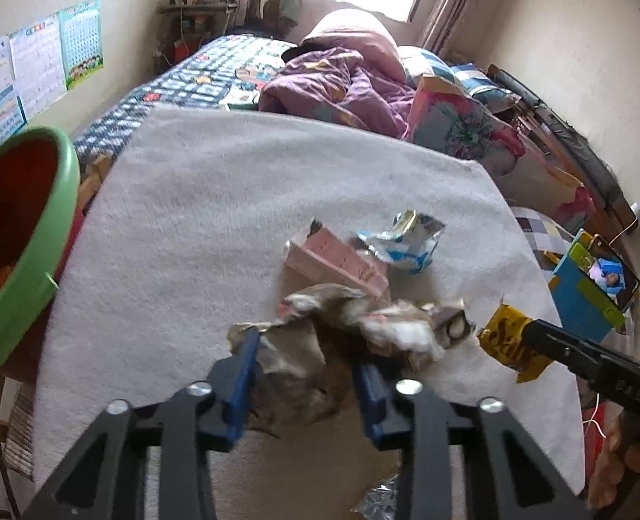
more distant of point x=505, y=362 / point x=359, y=181	point x=359, y=181
depth at point x=118, y=369 (centimetres)	13
d(point x=118, y=369, point x=238, y=105) (centimetres)	102
point x=269, y=223 camera depth (centimetres)	23
